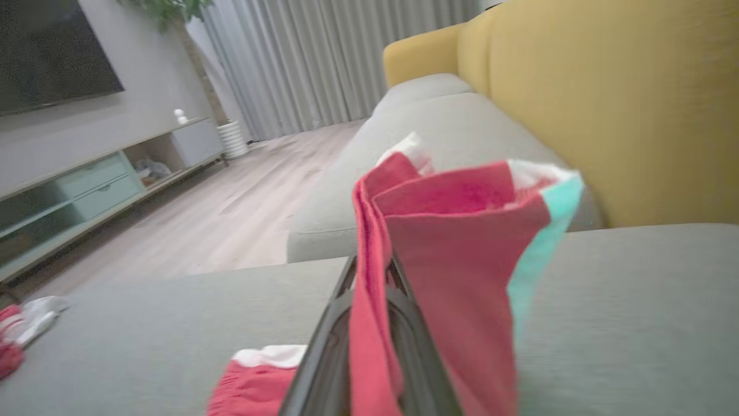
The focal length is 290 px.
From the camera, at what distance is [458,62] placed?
217.5 cm

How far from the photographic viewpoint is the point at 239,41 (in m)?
3.156

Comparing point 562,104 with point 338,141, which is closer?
point 562,104

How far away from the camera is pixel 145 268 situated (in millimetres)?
1337

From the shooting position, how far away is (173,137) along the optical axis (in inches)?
89.39

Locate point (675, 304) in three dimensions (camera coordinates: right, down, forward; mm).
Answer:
(224, 54, 198)

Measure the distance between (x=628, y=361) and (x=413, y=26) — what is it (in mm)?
3448

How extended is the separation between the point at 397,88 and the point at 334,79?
1.460 metres

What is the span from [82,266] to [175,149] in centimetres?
116.5

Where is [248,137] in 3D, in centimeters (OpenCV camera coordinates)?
(-157.0, -121.5, 366.9)

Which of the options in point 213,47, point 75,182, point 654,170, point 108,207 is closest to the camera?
point 654,170

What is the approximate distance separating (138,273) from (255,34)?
298.2 centimetres

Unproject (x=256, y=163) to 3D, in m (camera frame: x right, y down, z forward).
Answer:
(-1.066, -0.638, 2.673)

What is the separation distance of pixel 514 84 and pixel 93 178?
7.629 ft

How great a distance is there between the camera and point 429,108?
1072 mm

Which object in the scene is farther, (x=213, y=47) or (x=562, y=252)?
(x=213, y=47)

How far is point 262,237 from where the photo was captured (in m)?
1.316

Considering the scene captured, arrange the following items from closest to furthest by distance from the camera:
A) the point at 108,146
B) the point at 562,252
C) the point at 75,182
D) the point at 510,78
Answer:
the point at 562,252
the point at 510,78
the point at 75,182
the point at 108,146

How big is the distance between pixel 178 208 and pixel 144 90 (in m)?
1.274

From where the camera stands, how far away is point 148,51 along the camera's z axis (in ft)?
8.089

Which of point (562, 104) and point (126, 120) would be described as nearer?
point (562, 104)

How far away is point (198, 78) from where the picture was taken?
109.37 inches

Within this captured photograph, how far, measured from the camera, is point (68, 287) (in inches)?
53.85
